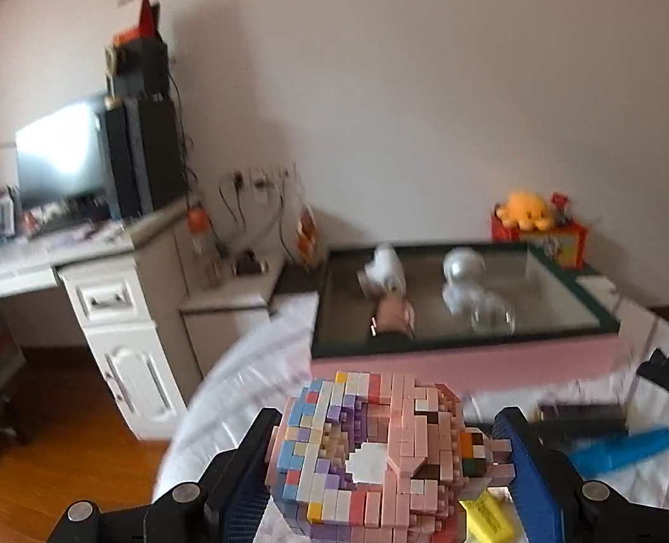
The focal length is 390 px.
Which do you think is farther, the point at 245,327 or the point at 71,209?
the point at 71,209

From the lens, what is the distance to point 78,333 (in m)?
1.656

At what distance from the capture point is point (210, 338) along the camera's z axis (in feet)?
3.892

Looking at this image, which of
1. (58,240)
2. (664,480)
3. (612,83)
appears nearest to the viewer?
(664,480)

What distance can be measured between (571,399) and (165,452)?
125.6 cm

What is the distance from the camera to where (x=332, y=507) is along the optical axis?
7.4cm

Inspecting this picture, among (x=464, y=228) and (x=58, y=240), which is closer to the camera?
(x=58, y=240)

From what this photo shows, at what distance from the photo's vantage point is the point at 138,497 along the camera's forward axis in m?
0.944

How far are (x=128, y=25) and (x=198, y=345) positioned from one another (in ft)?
3.593

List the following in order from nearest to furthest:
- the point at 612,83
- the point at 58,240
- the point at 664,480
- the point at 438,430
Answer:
the point at 438,430 < the point at 664,480 < the point at 58,240 < the point at 612,83

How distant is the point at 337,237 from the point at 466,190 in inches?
19.77

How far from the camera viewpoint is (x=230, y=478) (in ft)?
0.256

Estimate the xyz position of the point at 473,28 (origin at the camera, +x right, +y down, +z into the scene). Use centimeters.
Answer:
(45.6, -88.7, 113.9)

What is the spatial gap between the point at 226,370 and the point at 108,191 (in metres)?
0.968

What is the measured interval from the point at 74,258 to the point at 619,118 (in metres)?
1.980

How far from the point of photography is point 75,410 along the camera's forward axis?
1324 millimetres

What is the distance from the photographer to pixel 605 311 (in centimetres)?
29.7

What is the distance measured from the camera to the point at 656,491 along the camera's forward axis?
165mm

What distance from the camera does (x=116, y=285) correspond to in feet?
3.096

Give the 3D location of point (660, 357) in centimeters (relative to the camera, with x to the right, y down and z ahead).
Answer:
(15.5, 3.8, 13.6)

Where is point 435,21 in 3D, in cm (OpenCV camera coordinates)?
(31.7, -89.1, 113.9)

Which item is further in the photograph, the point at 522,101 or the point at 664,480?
the point at 522,101

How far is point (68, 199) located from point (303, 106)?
37.36 inches
